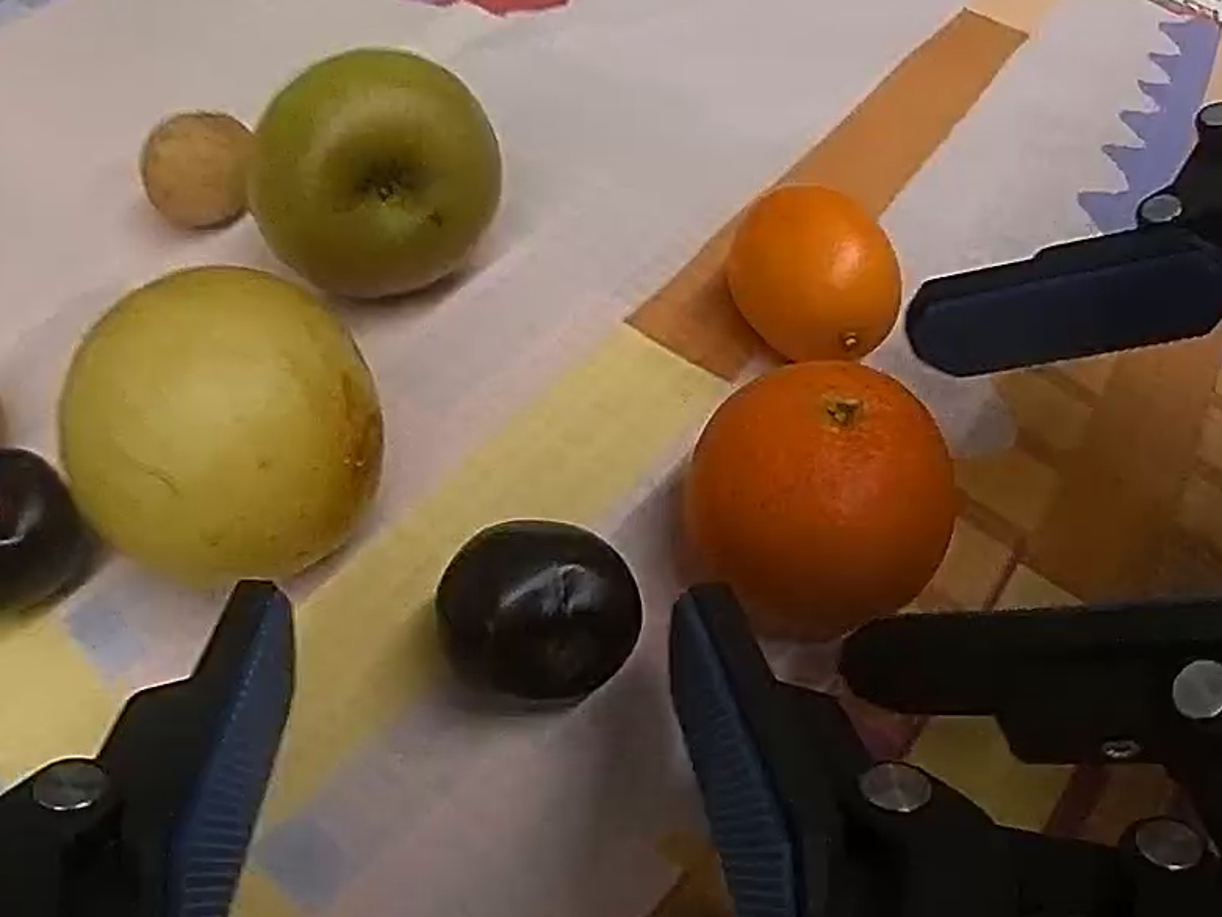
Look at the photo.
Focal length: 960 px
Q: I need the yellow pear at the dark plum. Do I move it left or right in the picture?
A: Right.
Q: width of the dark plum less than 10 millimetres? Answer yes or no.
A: No.
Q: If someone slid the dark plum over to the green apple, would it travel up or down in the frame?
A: Up.
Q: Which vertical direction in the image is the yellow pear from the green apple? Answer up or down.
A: Down.
